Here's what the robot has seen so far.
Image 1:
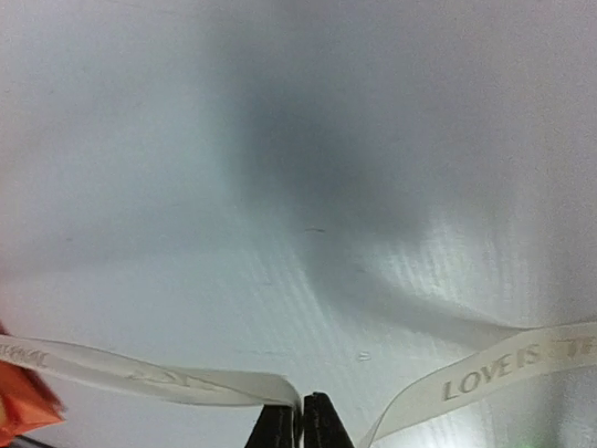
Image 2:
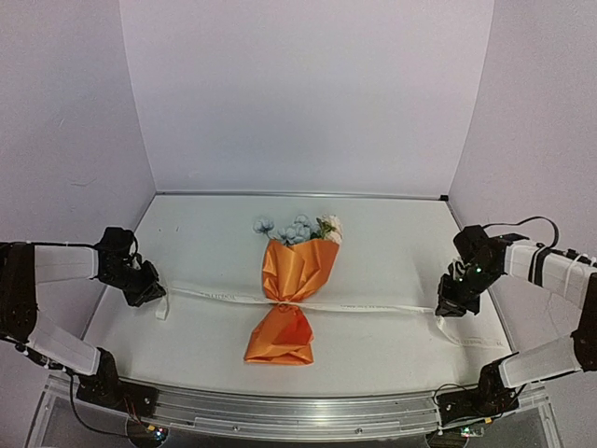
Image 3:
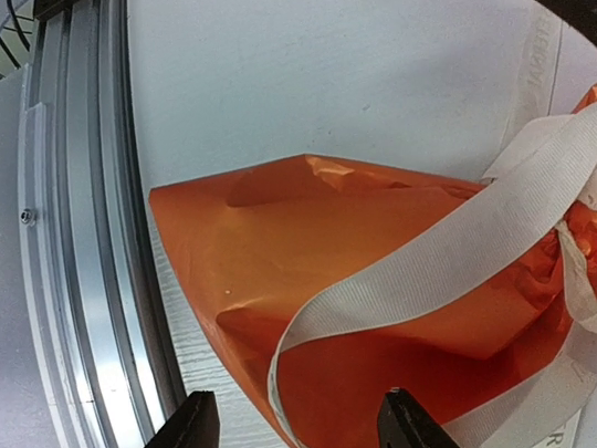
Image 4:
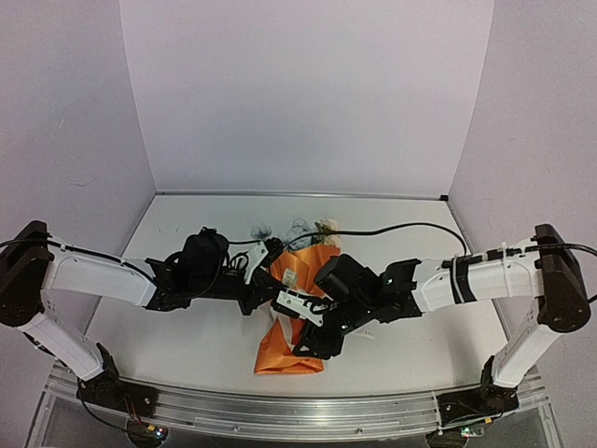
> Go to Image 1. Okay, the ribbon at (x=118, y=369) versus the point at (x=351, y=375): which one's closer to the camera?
The point at (x=351, y=375) is closer to the camera.
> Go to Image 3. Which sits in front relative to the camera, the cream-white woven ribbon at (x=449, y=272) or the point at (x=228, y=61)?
the cream-white woven ribbon at (x=449, y=272)
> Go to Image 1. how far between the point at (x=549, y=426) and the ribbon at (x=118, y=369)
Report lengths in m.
I'd say 0.249 meters.
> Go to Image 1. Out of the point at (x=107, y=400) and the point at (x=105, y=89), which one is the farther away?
The point at (x=107, y=400) is farther.
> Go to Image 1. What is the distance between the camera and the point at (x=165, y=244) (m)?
I'd estimate 0.162 meters.
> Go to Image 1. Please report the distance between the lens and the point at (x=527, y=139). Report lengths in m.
Maybe 0.107 meters.
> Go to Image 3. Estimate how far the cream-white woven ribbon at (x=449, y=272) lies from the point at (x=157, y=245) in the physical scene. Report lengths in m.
I get 0.158 meters.
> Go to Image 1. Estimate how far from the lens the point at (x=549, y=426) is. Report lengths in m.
Approximately 0.148 meters.
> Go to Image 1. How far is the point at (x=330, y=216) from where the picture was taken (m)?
Somewhere near 0.136 meters.
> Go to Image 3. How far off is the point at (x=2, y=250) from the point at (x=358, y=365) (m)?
They're about 0.250 meters apart.
